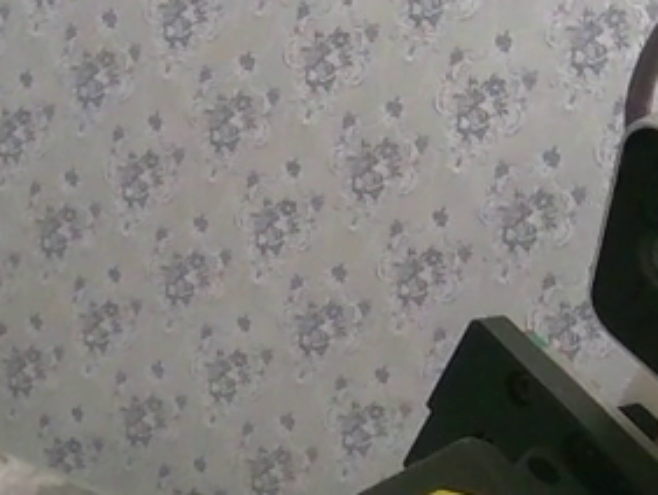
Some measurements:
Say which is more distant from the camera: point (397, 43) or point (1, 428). point (1, 428)
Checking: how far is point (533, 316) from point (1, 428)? approx. 46.4 cm
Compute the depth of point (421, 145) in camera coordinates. approx. 68.6 cm
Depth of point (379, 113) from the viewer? approx. 68.8 cm
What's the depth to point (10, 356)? approx. 77.2 cm
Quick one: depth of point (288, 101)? approx. 69.8 cm
